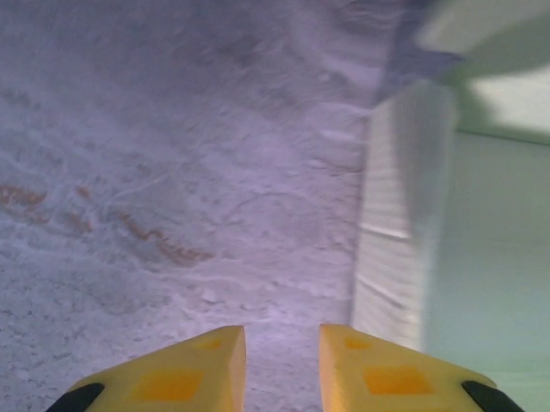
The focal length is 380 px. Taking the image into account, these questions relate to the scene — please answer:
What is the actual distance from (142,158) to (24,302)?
0.187ft

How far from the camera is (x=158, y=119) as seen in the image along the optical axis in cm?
12.1

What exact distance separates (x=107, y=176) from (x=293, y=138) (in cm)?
6.3

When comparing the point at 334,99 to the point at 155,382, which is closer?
the point at 155,382

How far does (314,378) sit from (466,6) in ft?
0.507

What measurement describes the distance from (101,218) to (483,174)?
5.68 inches

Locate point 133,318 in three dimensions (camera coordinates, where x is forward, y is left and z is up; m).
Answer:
(0.123, 0.047, -0.037)

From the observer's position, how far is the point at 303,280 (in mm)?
137

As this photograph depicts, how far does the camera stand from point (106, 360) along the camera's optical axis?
0.122 meters

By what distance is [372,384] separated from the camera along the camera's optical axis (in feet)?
0.230

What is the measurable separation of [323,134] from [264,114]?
0.88 inches

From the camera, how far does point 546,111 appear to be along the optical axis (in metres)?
0.157

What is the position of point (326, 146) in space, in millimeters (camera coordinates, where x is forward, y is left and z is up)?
(135, -18, 21)

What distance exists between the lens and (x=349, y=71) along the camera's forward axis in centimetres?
13.5

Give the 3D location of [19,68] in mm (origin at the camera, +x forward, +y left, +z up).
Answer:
(110, 76, 41)

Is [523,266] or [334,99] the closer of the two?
[334,99]

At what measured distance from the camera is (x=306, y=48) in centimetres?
13.1

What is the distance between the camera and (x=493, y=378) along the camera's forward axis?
6.34 inches

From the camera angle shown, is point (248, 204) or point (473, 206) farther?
point (473, 206)

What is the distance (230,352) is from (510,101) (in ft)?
0.490

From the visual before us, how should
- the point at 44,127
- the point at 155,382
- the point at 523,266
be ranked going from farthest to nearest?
the point at 523,266 → the point at 44,127 → the point at 155,382

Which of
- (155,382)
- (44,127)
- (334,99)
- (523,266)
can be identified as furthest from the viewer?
(523,266)

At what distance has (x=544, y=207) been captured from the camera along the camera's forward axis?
0.527ft
